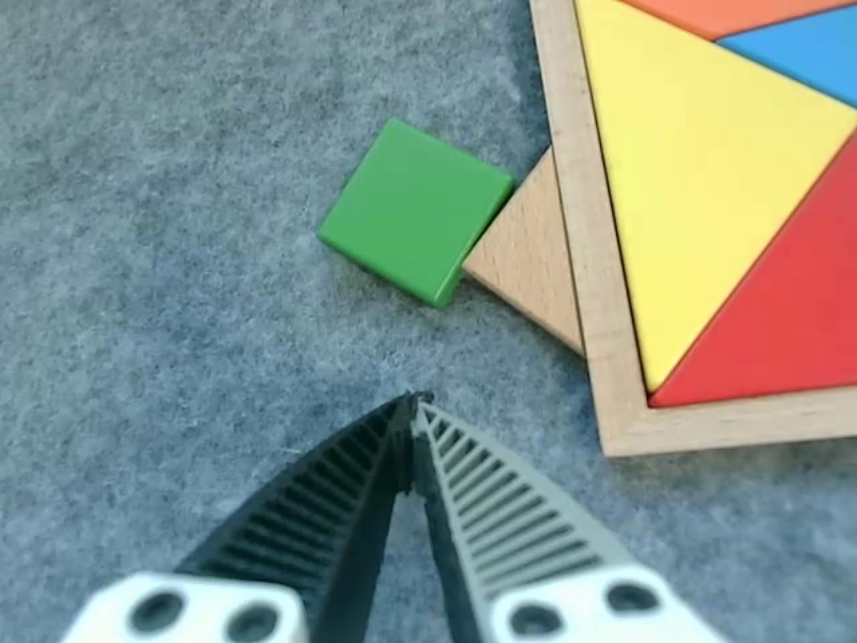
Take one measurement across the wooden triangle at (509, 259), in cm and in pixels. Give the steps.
True size ≈ 2.4 cm
Edge pixels: (462, 267), (568, 250)
Size in pixels = √((568 - 462)² + (267 - 250)²) = 107 px
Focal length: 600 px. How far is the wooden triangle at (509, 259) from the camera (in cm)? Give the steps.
Distance from the camera = focal length × true size / size in pixels = 600 × 2.4 / 107 = 13.5 cm
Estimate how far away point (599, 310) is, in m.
0.131
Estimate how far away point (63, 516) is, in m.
0.169
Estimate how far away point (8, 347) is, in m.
0.185
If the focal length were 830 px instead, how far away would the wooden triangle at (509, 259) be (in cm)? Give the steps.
Distance from the camera = focal length × true size / size in pixels = 830 × 2.4 / 107 = 18.6 cm
